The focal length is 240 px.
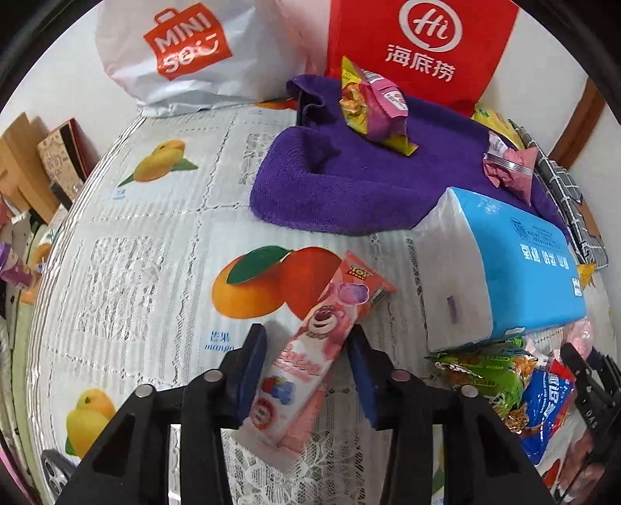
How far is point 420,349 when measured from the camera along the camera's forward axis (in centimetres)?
12.5

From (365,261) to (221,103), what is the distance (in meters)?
0.263

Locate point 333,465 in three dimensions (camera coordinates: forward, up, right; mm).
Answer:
(92, -101, 14)

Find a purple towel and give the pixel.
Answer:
(349,179)

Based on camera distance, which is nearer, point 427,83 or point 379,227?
point 379,227

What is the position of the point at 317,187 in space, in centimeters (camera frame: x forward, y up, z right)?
(13.0, 4.6, 0.6)

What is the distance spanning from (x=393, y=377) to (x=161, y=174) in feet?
0.744

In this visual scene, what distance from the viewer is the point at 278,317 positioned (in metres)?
0.129

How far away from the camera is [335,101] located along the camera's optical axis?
0.232 meters

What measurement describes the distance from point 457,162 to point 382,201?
6.90 inches

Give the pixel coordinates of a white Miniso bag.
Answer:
(183, 51)

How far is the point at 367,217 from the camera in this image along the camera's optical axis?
0.464ft

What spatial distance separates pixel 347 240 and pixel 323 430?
0.379 feet

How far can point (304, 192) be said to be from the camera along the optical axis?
0.437 ft

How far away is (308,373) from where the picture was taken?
9.0cm

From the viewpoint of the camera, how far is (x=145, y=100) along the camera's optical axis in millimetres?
192

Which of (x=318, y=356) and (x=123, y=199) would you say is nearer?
(x=318, y=356)

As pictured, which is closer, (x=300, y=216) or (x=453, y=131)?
(x=300, y=216)

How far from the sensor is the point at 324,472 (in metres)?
0.090

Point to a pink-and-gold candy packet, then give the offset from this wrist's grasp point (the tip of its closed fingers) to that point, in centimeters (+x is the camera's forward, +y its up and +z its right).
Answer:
(373,105), offset (2.7, 17.1, 5.6)

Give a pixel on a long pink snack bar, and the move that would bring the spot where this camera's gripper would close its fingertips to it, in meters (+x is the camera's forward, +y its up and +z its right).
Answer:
[307,342], offset (-0.030, 0.003, 0.001)
